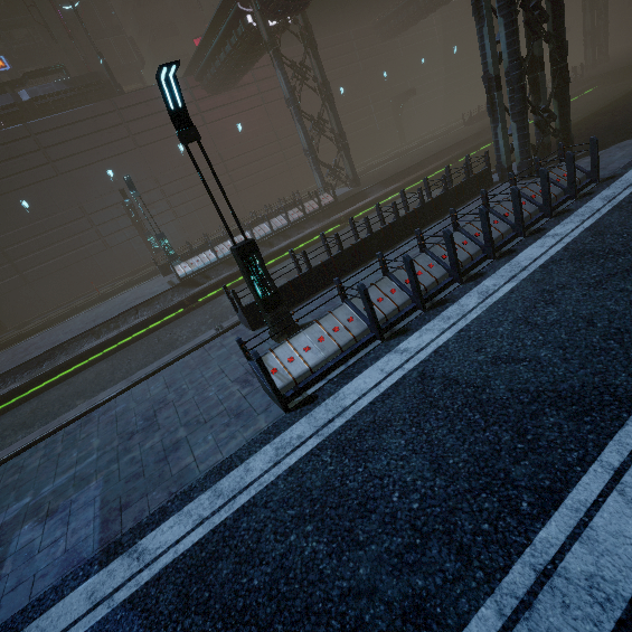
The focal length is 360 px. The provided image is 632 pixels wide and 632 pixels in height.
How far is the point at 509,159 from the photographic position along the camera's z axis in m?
12.8

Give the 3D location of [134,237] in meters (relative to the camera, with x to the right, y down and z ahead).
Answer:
(-15.20, -6.61, 30.93)

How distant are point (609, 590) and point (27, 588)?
6943mm

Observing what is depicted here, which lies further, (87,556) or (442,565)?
(87,556)

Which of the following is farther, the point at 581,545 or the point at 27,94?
the point at 27,94

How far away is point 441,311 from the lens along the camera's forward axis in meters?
7.20

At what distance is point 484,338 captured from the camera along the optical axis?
5957 mm

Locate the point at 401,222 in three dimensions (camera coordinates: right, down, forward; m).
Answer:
(2.83, -3.10, 11.69)

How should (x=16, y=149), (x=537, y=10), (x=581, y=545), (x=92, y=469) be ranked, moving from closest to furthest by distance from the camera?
(x=581, y=545) → (x=92, y=469) → (x=537, y=10) → (x=16, y=149)

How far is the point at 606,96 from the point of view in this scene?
26366mm

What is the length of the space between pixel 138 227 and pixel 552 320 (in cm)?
3156

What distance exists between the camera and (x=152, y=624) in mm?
4004

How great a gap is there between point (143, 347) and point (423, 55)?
45.0 m

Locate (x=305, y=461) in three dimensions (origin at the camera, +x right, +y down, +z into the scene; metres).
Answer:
(-0.13, 2.09, 5.16)

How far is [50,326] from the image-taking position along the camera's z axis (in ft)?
73.0

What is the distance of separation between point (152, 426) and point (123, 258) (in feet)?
90.0

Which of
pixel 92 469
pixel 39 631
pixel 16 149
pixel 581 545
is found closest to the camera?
pixel 581 545

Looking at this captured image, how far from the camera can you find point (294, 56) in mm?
33903

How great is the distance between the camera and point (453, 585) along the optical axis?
3.19 meters

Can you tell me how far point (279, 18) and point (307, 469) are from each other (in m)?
23.4

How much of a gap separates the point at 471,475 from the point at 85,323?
67.0ft

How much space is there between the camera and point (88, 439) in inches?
324

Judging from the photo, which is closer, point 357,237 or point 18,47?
point 357,237
